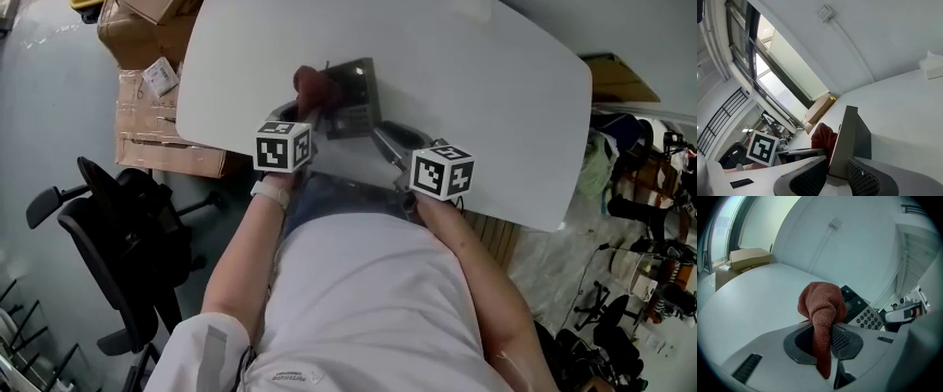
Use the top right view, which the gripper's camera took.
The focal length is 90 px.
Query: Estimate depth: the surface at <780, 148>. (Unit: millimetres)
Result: 169 millimetres
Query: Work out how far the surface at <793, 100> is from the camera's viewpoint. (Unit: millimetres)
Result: 3058 millimetres
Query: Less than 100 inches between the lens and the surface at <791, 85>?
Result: yep
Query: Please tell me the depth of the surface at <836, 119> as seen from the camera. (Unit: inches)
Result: 17.3 inches
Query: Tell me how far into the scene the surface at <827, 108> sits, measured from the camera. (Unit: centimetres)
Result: 68.4 centimetres
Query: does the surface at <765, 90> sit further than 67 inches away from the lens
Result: yep
